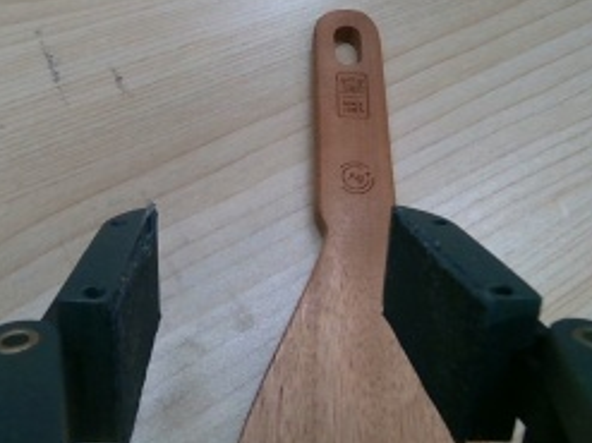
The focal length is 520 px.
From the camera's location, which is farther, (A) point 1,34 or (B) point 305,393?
(A) point 1,34

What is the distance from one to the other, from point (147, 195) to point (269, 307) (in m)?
0.054

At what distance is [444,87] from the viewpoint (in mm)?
203

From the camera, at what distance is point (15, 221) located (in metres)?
0.156

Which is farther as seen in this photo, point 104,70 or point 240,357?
point 104,70

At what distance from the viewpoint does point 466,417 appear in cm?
7.8

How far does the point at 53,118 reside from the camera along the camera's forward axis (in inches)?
6.88

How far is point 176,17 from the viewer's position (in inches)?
8.00

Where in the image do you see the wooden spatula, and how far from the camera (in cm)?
[355,326], 14.9 cm

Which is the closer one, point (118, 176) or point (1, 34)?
point (118, 176)

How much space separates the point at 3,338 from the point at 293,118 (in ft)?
0.454

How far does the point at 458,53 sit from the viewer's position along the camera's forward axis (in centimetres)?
21.2

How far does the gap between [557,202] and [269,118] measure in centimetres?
10.0

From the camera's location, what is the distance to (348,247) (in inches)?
6.24

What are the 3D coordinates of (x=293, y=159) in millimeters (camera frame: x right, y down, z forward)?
(-2, -21, 180)

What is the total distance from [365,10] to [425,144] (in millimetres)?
67

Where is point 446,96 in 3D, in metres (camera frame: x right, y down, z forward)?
(0.054, -0.046, 0.201)

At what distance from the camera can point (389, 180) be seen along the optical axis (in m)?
0.170
